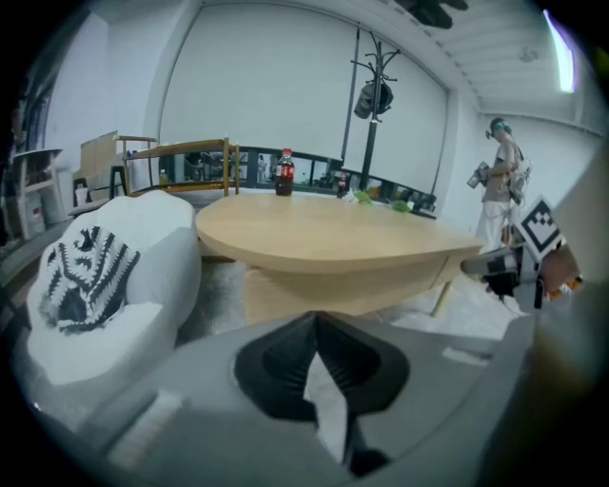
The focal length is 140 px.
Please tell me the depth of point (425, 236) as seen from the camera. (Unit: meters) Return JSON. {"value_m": 0.248}
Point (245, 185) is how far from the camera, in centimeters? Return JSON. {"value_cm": 118.4}
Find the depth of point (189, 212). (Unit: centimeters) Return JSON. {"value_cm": 44.6}
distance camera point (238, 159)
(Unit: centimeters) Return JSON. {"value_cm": 74.9}
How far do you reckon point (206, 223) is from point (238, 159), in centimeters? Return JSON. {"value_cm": 81.1}
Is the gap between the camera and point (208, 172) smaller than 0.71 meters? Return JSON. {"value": false}
